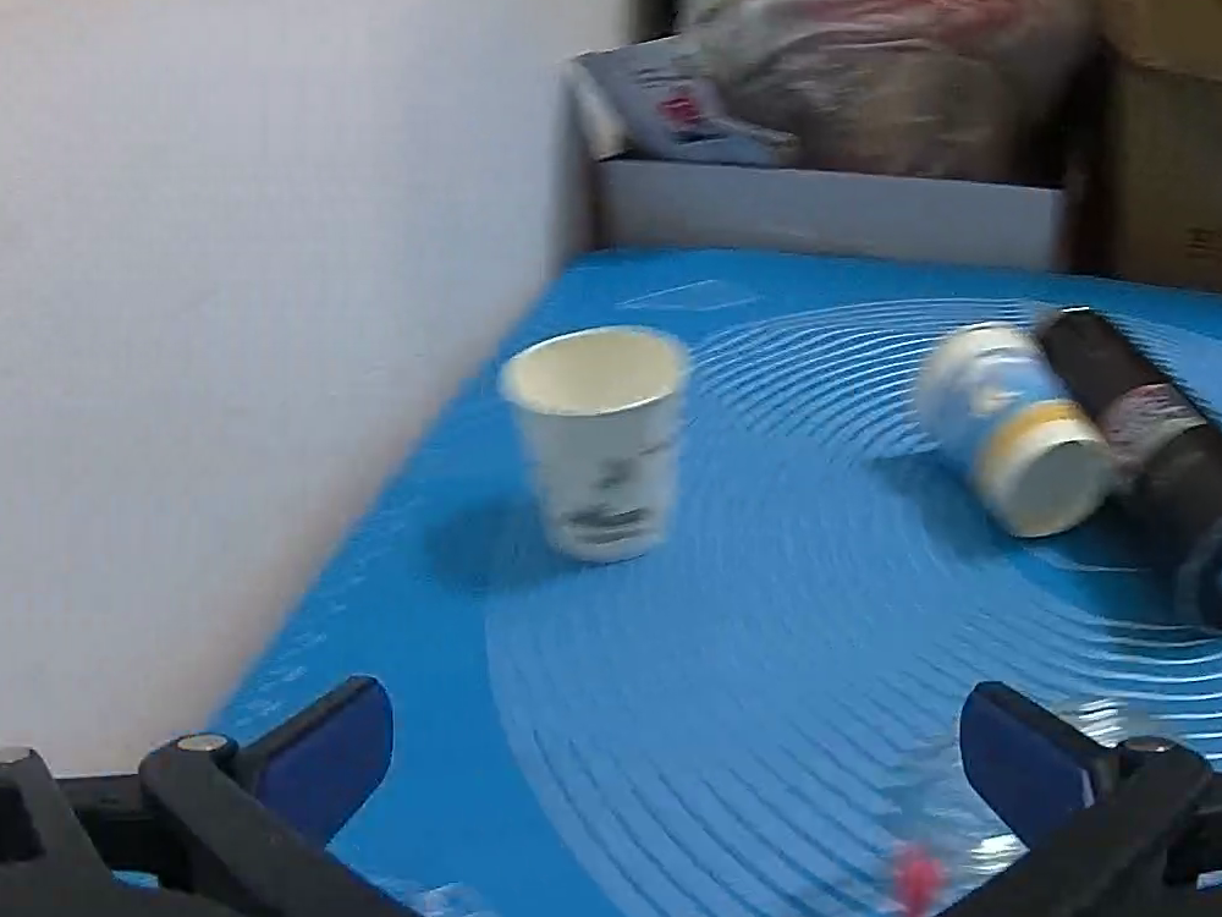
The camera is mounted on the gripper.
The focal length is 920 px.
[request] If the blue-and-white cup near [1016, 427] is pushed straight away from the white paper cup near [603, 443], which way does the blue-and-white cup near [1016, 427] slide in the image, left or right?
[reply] right
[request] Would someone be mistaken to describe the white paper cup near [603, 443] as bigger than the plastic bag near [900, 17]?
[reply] yes
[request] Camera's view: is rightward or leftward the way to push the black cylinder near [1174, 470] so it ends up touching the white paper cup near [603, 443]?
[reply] leftward
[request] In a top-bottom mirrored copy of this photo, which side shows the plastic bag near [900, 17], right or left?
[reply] right
